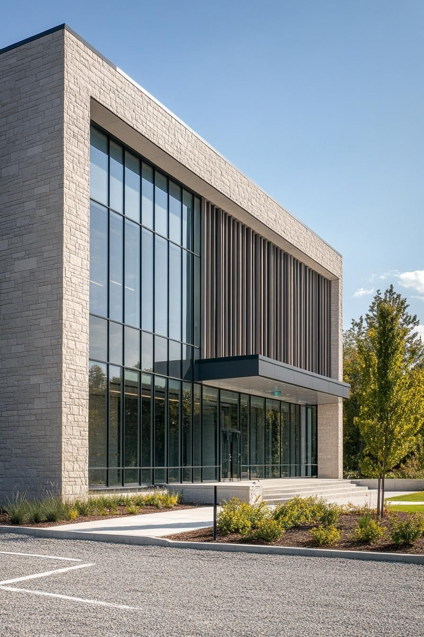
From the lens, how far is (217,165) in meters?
27.8

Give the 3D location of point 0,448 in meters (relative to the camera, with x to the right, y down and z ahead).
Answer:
(-5.95, 3.64, 19.28)

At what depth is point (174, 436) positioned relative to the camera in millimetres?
25078

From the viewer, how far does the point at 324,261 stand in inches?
1512

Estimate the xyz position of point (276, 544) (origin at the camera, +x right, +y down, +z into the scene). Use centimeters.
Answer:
(118, 411, 1252)

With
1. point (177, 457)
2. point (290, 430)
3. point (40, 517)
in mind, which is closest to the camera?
point (40, 517)

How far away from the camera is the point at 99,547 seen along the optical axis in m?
12.6

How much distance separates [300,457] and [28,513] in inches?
896

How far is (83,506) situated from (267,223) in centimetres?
1759

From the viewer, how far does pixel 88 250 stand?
20062 mm

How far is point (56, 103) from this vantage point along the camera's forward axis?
1962 centimetres

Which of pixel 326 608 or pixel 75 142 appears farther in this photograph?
pixel 75 142

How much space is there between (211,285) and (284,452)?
11.1m

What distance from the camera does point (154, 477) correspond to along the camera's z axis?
77.2ft

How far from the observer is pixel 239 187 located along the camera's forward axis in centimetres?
2925

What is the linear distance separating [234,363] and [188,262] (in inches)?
174

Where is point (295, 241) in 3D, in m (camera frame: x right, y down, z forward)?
(4.17, -3.84, 34.44)

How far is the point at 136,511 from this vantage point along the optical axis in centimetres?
1838

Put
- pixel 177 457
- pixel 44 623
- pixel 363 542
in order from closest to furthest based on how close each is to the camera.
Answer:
1. pixel 44 623
2. pixel 363 542
3. pixel 177 457

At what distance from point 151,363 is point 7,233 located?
6.80 m

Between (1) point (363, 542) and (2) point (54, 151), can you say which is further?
(2) point (54, 151)

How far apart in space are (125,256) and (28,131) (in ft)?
16.8

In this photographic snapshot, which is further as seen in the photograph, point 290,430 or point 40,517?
point 290,430
